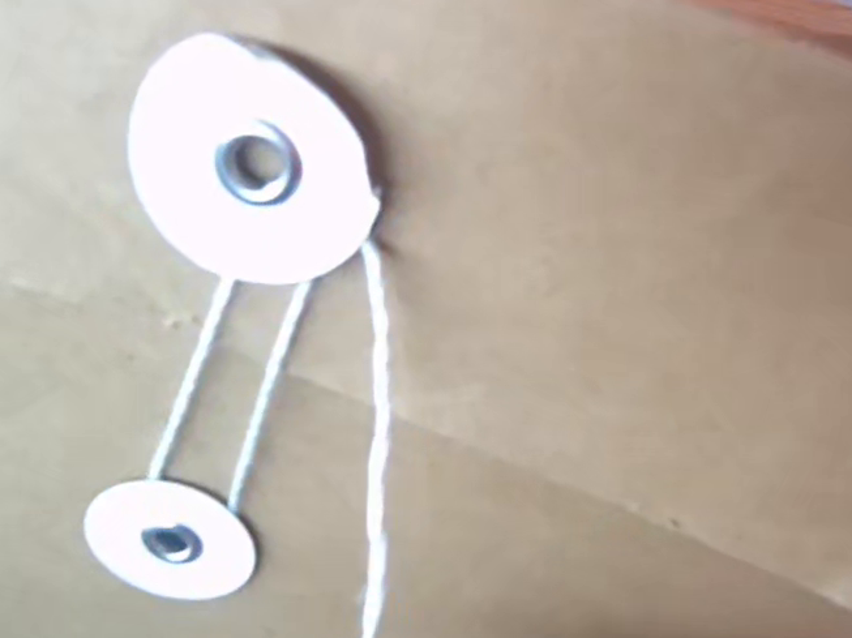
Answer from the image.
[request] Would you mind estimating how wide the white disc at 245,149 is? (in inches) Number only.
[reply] 0.9
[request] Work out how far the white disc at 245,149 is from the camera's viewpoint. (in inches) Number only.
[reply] 3.2
